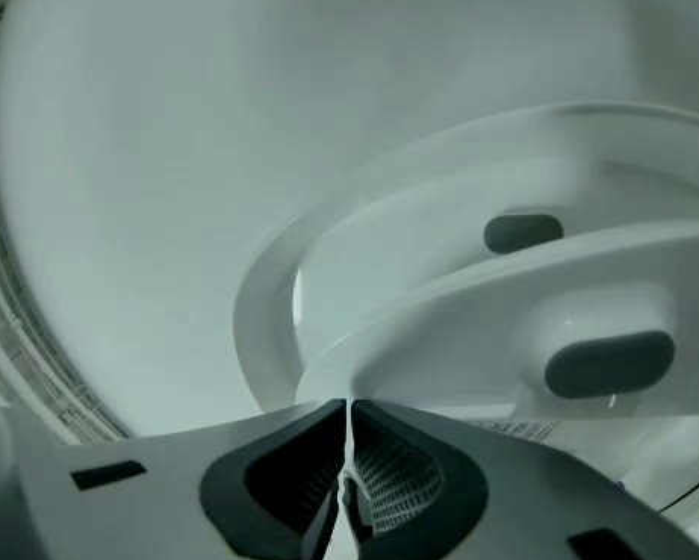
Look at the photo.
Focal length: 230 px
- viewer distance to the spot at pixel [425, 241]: 12.0 cm
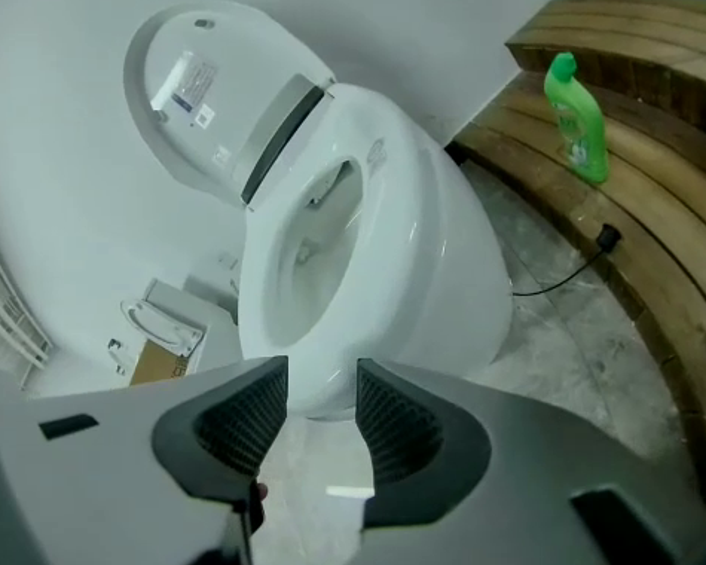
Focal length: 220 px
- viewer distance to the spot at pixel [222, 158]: 45.2 cm
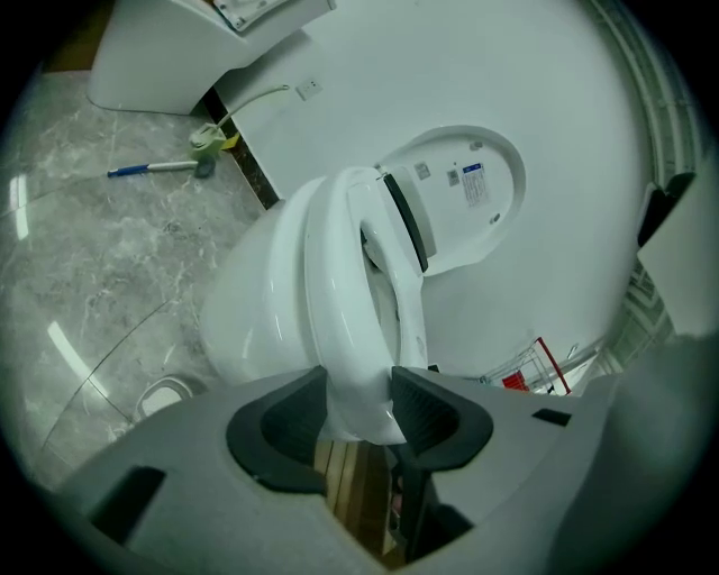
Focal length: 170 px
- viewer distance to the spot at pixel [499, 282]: 71.1 cm
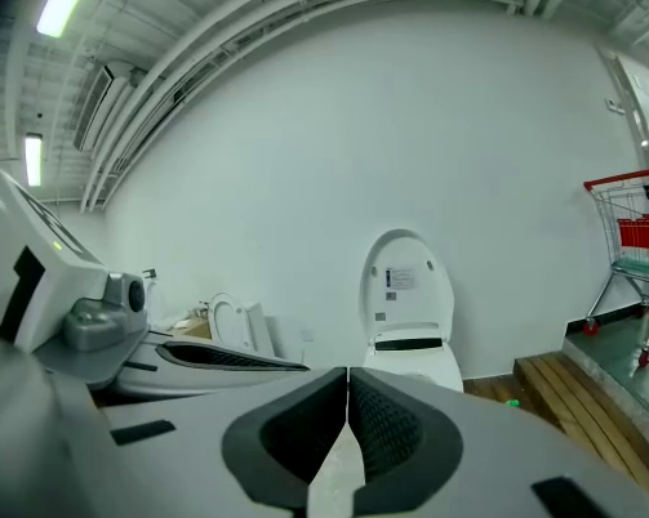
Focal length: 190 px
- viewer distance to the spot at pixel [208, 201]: 137.5 cm
